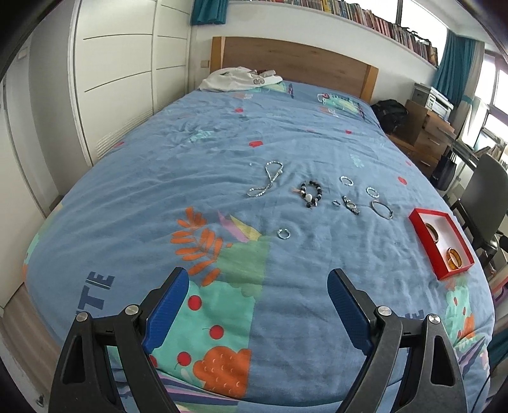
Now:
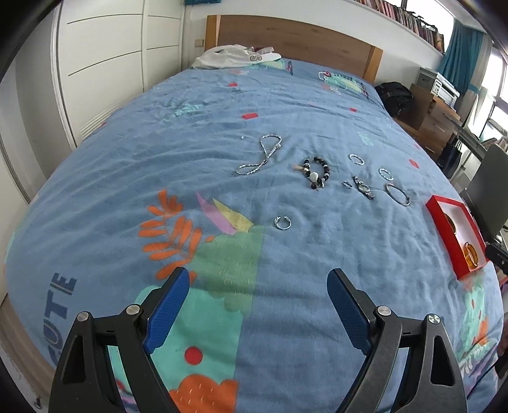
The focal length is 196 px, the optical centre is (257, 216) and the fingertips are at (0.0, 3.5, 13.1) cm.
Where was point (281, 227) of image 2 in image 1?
[282, 237]
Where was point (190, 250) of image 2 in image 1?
[214, 253]
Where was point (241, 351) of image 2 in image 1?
[253, 326]
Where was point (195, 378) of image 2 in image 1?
[217, 349]
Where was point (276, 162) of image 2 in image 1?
[278, 186]
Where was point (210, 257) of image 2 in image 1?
[230, 258]
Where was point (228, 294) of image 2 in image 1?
[244, 284]
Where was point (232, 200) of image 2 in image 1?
[245, 217]
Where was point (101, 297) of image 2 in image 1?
[139, 290]
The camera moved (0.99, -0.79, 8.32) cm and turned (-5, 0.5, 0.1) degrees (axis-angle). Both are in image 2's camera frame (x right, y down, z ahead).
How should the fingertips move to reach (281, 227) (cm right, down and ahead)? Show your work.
Match in image 1: (282, 237)
Lens distortion: small
Corrected for the turn = (282, 237) rotated by (5, -0.5, -0.1) degrees = (280, 220)
Disparity in y = 220 − 227 = -7 px, too small to triangulate
Depth ≈ 25.7 cm
Right of the camera = (x − centre x) × depth ÷ focal length = (281 − 257) × 25.7 ÷ 196 = 3.1 cm
Down from the camera = (y − centre y) × depth ÷ focal length = (227 − 216) × 25.7 ÷ 196 = 1.4 cm
From the fingertips = (right, down, depth) − fingertips = (3.1, 1.4, 25.7) − (0.0, 3.5, 13.1) = (3.1, -2.1, 12.6) cm
Would closing now pinch that exact spot? no
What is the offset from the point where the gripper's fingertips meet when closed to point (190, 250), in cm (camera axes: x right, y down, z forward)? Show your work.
Match in image 1: (214, 253)
Lens distortion: too large to triangulate
Depth ≈ 22.1 cm
Right of the camera ≈ -8.0 cm
Down from the camera ≈ 4.0 cm
From the fingertips = (right, down, depth) − fingertips = (-8.0, 4.0, 22.1) − (0.0, 3.5, 13.1) = (-8.0, 0.5, 9.0) cm
Would closing now pinch that exact spot? no
